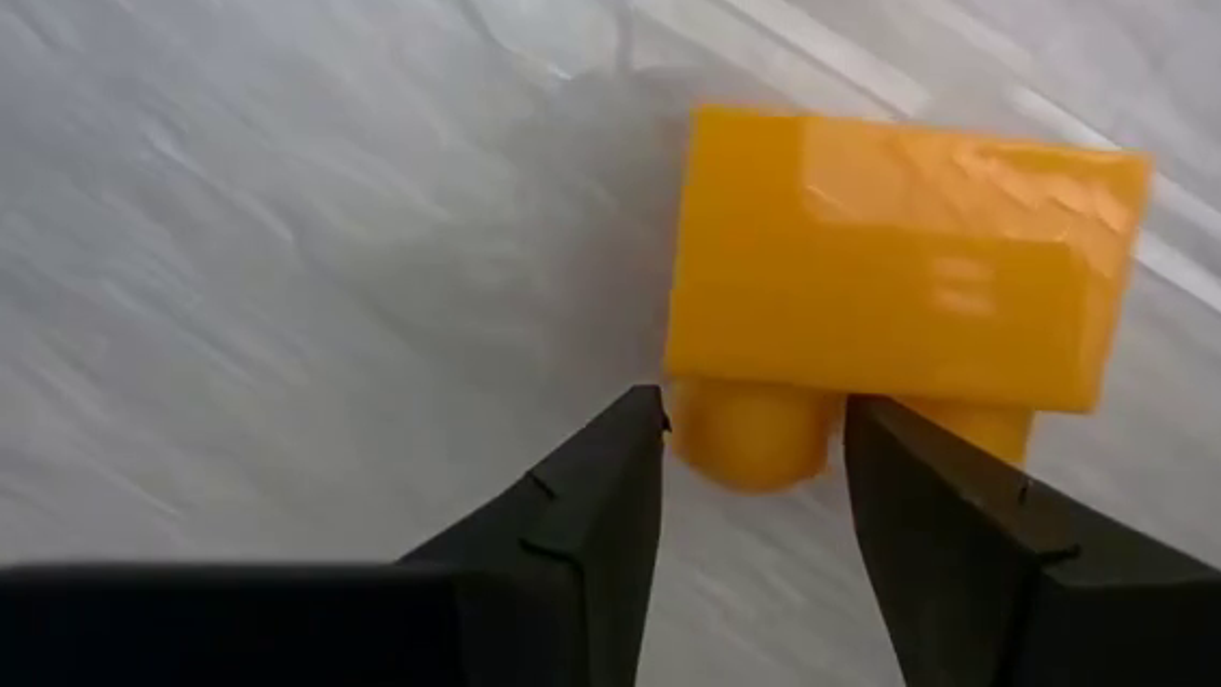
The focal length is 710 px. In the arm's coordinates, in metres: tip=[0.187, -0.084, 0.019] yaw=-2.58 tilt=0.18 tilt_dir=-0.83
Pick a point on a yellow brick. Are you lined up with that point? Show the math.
Yellow brick: pixel (895, 275)
Where the gripper would land: (755, 416)
Gap right in the picture ≈ 0.017 m
Gap up in the picture ≈ 0.023 m
Picture right, in the arm's axes = (cos(yaw), sin(yaw)) = (cos(-2.58), sin(-2.58)) = (-0.846, -0.533)
Picture up, in the arm's axes = (-sin(yaw), cos(yaw)) = (0.533, -0.846)
Move = gap right × picture right + gap up × picture up = 0.017 × (-0.846, -0.533) + 0.023 × (0.533, -0.846) = (-0.002, -0.029) m
New position = tip + move = (0.187, -0.084) + (-0.002, -0.029) = (0.185, -0.113) m
Length of the move = √((-0.002)² + (-0.029)²) = 0.029 m
Lined up (within 0.02 m)? 0.029 ≥ 0.02, so no
